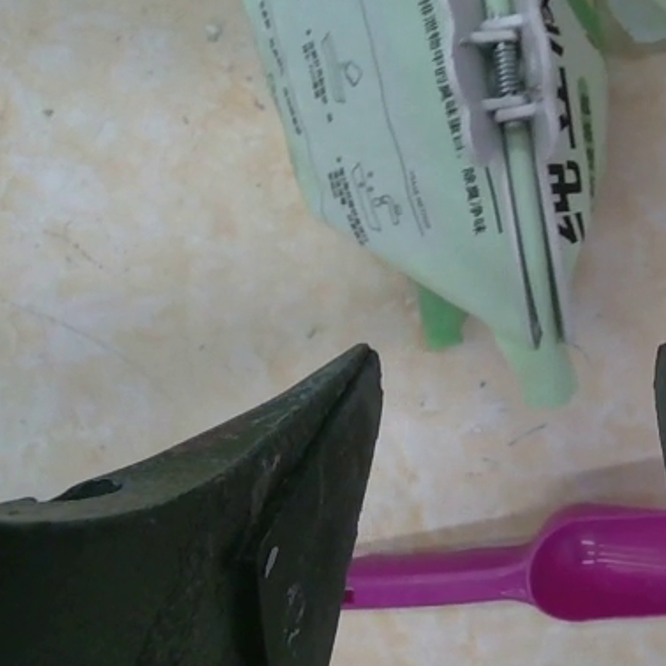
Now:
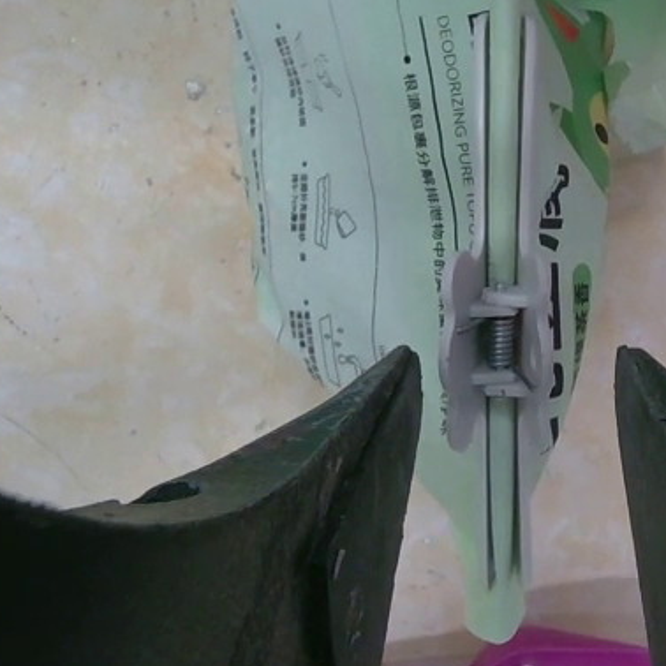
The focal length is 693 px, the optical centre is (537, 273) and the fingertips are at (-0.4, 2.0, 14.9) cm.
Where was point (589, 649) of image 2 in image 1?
[648, 515]
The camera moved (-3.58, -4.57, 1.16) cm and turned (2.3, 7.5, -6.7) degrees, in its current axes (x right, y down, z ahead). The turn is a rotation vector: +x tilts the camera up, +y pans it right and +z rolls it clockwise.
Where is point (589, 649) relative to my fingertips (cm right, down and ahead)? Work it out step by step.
Match in image 1: (648, 515)
Lens distortion: small
With the camera's turn undone = (648, 515) rotated by (-2.3, -7.5, 6.7) degrees = (527, 550)
Shift in y = 550 - 649 = -99 px
Pixels from centre = 550 - 273 = 277 px
Depth = (focal length * move down - pixels from centre * move ahead) / shift = (693 * (-4.57) - 277 * 1.16) / (-99) = (-3167.01 - 321.32) / (-99) = -3488.33 / (-99) = 35.2 cm
Right of the camera ≈ 2.7 cm
Down from the camera ≈ 19.2 cm
From the fingertips = (right, down, depth) - fingertips = (2.7, 19.2, 35.2) - (-0.4, 2.0, 14.9) = (3.1, 17.2, 20.3) cm
Between the fingers? no
